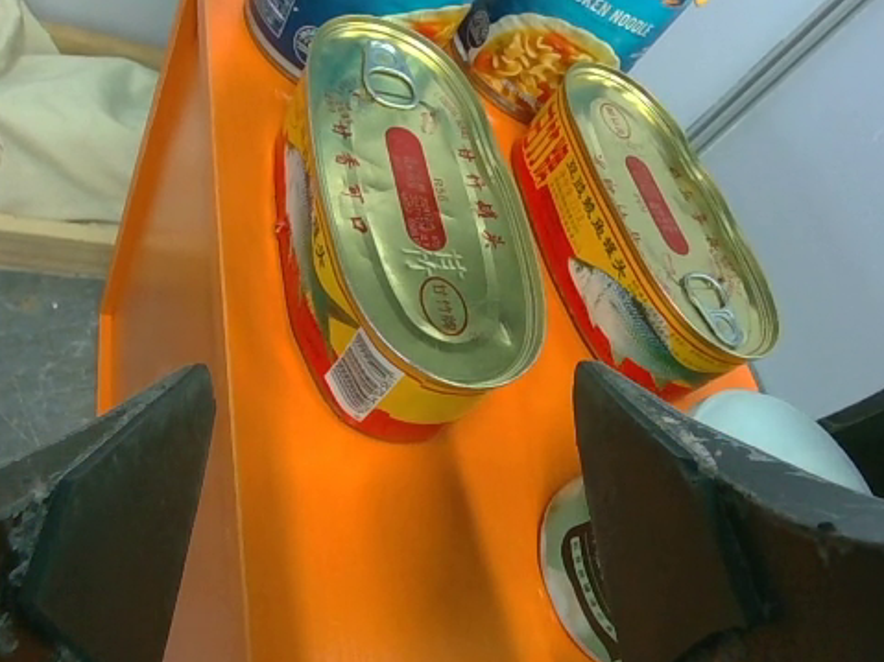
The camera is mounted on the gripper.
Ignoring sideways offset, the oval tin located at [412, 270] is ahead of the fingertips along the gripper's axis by 5.4 centimeters.
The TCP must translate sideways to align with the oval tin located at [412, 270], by 0.6 centimeters to the right.
